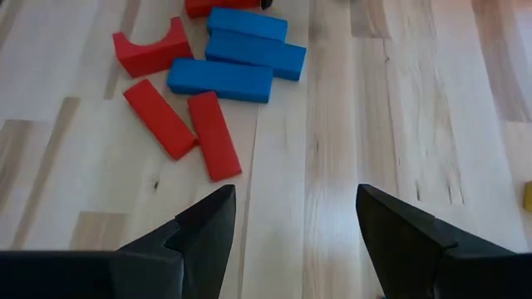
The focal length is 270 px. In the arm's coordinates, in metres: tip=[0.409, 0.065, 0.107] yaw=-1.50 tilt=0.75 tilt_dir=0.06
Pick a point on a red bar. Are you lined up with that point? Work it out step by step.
Red bar: at (220, 157)
Where the gripper would land if lowered vertically: (284, 228)
Error right in the image: about -0.050 m
Error up in the image: about 0.053 m
Image right, in the arm's axes = (cos(yaw), sin(yaw)) = (cos(-1.50), sin(-1.50)) = (0.071, -0.997)
Image up, in the arm's axes = (-sin(yaw), cos(yaw)) = (0.997, 0.071)
Move = error right * image right + error up * image up = -0.050 * (0.071, -0.997) + 0.053 * (0.997, 0.071) = (0.049, 0.054) m
Target = tip + move = (0.409, 0.065) + (0.049, 0.054) = (0.458, 0.119) m
Distance to move = sqrt(0.049^2 + 0.054^2) = 0.073 m
Lined up (within 0.02 m)? 0.073 >= 0.02, so no
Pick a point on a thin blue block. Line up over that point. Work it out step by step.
Thin blue block: at (235, 48)
Where the gripper would land if lowered vertically: (284, 228)
Error right in the image: about -0.043 m
Error up in the image: about 0.157 m
Image right, in the arm's axes = (cos(yaw), sin(yaw)) = (cos(-1.50), sin(-1.50)) = (0.071, -0.997)
Image up, in the arm's axes = (-sin(yaw), cos(yaw)) = (0.997, 0.071)
Move = error right * image right + error up * image up = -0.043 * (0.071, -0.997) + 0.157 * (0.997, 0.071) = (0.153, 0.054) m
Target = tip + move = (0.409, 0.065) + (0.153, 0.054) = (0.562, 0.119) m
Distance to move = sqrt(0.153^2 + 0.054^2) = 0.162 m
Lined up before moving (within 0.02 m)? 0.162 >= 0.02, so no
